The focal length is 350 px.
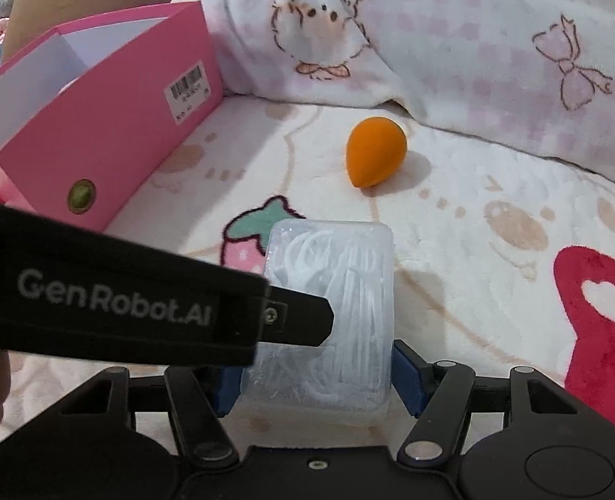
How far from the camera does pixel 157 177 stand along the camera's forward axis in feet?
0.768

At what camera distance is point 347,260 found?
0.129 metres

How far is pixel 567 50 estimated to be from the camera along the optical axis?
0.160 metres

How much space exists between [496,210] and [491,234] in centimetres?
2.0

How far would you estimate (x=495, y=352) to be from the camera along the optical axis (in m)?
0.141

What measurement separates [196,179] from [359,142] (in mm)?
108

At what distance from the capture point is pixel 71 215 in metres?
0.185

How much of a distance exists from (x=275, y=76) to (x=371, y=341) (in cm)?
22.3

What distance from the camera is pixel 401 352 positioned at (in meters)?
0.107

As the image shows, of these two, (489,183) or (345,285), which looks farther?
(489,183)

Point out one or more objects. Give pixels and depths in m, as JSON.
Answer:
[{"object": "orange teardrop sponge", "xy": [375, 158], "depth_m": 0.192}, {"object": "open pink box", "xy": [95, 122], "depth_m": 0.176}, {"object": "pink checked pillow", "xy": [463, 40], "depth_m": 0.193}]

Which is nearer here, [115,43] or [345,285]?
[345,285]

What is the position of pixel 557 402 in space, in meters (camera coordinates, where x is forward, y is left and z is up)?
(0.062, -0.058, -0.035)

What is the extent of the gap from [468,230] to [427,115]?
0.315 feet

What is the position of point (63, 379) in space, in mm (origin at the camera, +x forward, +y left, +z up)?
(144, 126, -65)

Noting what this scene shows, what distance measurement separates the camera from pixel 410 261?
6.86 inches

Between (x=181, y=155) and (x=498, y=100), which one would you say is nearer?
(x=498, y=100)

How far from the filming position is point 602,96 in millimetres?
160
